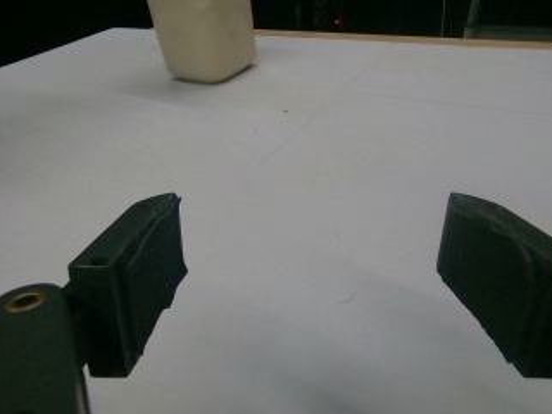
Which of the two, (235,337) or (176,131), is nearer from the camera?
(235,337)

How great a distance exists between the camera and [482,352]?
13.9cm

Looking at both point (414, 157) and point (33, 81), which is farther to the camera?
point (33, 81)

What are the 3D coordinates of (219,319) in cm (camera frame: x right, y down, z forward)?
(-2.4, 4.9, 16.3)

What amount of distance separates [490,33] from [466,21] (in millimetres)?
100

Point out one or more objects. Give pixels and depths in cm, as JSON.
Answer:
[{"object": "cup", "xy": [204, 38], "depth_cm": 35.2}]

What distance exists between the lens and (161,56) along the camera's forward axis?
0.48 metres

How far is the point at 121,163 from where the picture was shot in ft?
0.91

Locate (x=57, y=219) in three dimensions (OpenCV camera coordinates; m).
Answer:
(-0.134, 0.008, 0.231)

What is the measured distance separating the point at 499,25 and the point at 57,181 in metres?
1.61

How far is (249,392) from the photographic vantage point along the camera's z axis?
5.41 inches

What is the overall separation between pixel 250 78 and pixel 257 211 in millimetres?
215

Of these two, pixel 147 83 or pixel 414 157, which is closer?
pixel 414 157

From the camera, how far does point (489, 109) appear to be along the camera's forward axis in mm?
279

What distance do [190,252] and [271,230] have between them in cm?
4.4

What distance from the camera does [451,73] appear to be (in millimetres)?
341

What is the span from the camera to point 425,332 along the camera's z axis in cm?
14.8

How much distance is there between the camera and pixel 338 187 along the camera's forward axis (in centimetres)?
22.6
